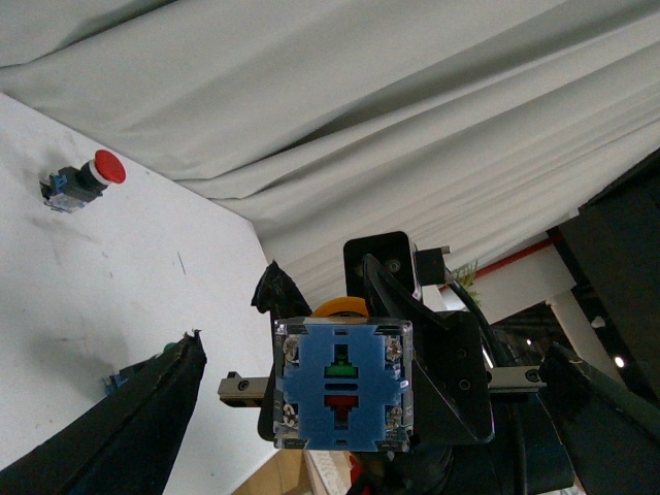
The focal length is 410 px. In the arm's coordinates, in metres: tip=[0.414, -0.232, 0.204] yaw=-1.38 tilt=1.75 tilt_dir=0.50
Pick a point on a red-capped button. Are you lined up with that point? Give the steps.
Red-capped button: pixel (110, 169)
Where the gripper would land if lowered straight down: (366, 339)
Offset right in the image: about -0.160 m
Offset up in the image: about 0.328 m
Image right, in the arm's axes = (cos(yaw), sin(yaw)) = (cos(-1.38), sin(-1.38)) = (0.190, -0.982)
Image up, in the arm's axes = (-sin(yaw), cos(yaw)) = (0.982, 0.190)
Move = offset right * image right + offset up * image up = -0.160 * (0.190, -0.982) + 0.328 * (0.982, 0.190) = (0.292, 0.219) m
Target = tip + move = (0.414, -0.232) + (0.292, 0.219) = (0.706, -0.013) m
Length of the move = sqrt(0.292^2 + 0.219^2) = 0.365 m
Lined up (within 0.02 m)? 0.365 >= 0.02, so no
